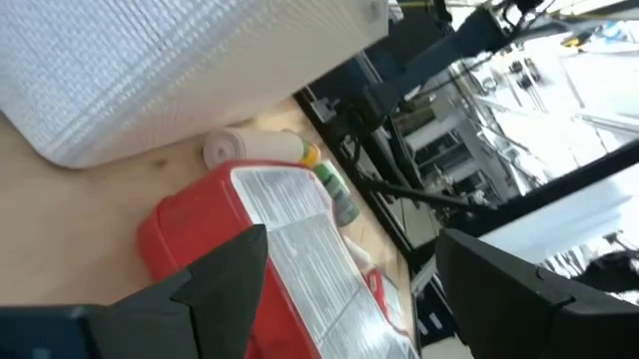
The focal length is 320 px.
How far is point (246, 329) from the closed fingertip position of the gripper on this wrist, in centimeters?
4.4

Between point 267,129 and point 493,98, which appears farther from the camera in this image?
point 493,98

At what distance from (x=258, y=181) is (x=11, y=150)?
137 mm

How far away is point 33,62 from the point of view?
16.2 centimetres

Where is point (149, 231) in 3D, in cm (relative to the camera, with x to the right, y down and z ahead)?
(-11.0, 3.1, 20.5)

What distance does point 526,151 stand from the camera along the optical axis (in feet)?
13.132

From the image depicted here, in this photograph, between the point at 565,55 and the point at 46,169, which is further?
the point at 565,55

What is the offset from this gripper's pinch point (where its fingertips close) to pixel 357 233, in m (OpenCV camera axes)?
(0.055, 0.074, 0.482)

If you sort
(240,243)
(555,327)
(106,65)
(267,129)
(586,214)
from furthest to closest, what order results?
(586,214)
(267,129)
(106,65)
(240,243)
(555,327)

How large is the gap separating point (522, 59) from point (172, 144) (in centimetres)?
475.4

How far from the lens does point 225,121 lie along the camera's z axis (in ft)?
1.128

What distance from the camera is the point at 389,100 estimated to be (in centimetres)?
68.9

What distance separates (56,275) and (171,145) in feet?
0.498

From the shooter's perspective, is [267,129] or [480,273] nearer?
[480,273]

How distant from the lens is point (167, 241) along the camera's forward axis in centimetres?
20.1

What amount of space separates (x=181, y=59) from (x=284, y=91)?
0.242 meters

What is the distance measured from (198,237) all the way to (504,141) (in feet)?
15.068

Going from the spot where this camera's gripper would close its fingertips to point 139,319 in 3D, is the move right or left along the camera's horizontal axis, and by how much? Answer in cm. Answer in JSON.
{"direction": "left", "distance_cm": 3.4}

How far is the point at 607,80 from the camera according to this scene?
11.640 feet

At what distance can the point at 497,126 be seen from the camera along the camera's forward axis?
4.111 meters

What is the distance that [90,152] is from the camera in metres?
0.187

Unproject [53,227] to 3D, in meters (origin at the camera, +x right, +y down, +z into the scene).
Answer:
(-0.147, 0.025, 0.175)

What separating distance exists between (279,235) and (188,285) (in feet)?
0.462

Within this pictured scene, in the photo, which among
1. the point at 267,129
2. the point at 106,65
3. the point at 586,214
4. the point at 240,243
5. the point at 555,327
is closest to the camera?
the point at 555,327

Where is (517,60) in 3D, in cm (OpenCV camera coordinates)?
(243.6, -153.0, 399.4)

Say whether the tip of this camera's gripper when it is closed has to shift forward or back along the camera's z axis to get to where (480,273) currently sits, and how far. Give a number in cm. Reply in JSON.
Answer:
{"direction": "back", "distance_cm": 2.9}

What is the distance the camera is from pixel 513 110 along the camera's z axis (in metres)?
4.034
